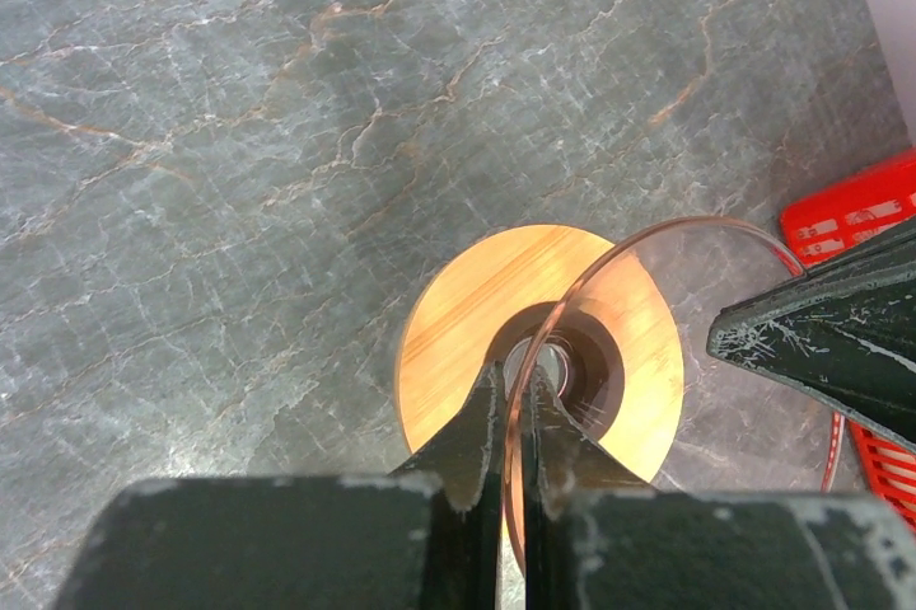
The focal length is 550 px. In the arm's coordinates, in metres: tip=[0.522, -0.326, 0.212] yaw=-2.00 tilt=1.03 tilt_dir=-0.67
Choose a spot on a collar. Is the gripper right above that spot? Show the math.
Collar: at (470, 299)
Spot straight below the gripper: (400, 369)
Offset right in the image ≈ 0.000 m
Offset up in the image ≈ 0.025 m
Image right, in the arm's axes = (cos(yaw), sin(yaw)) = (cos(-2.00), sin(-2.00)) = (-0.416, -0.909)
Image up, in the arm's axes = (-sin(yaw), cos(yaw)) = (0.909, -0.416)
Move = offset right × image right + offset up × image up = 0.000 × (-0.416, -0.909) + 0.025 × (0.909, -0.416) = (0.023, -0.010) m
Target = tip + move = (0.522, -0.326) + (0.023, -0.010) = (0.545, -0.336) m
Length of the move = √(0.023² + (-0.010)²) = 0.025 m
Lined up (within 0.02 m)? 0.025 ≥ 0.02, so no
